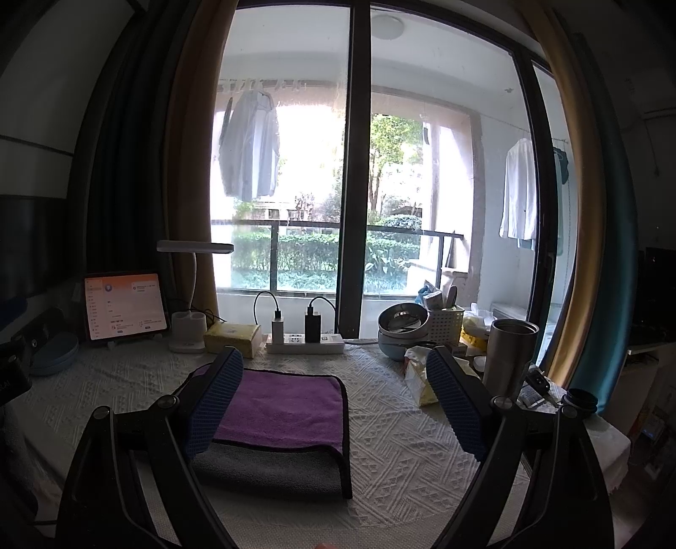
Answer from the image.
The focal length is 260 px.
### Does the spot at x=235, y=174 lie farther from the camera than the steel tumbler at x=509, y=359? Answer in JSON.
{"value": true}

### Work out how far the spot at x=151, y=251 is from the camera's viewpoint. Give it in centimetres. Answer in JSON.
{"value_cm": 59.2}

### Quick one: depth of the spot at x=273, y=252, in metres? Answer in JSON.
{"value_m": 0.816}

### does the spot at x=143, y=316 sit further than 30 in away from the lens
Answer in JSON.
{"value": false}

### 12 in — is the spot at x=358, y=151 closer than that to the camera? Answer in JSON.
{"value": false}

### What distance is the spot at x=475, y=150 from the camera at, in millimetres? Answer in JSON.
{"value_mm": 954}

